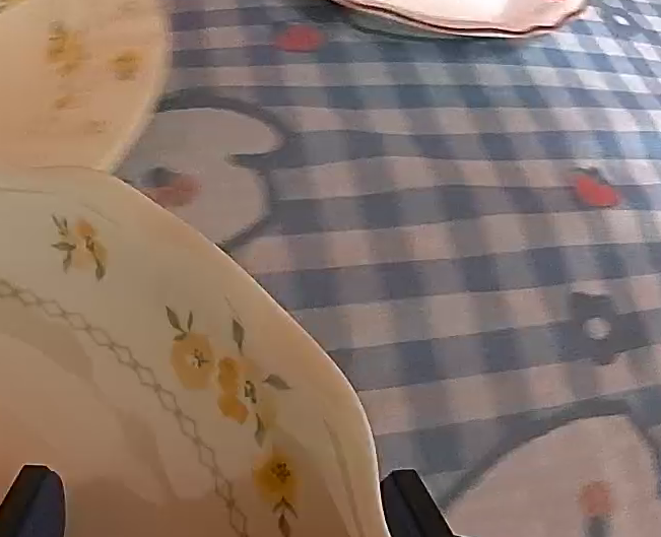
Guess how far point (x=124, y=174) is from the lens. 21.6cm
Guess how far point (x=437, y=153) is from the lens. 24.2cm
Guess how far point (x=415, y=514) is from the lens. 9.6cm
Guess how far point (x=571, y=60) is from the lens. 29.1cm
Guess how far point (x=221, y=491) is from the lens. 10.9cm
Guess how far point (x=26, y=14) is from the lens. 23.4cm
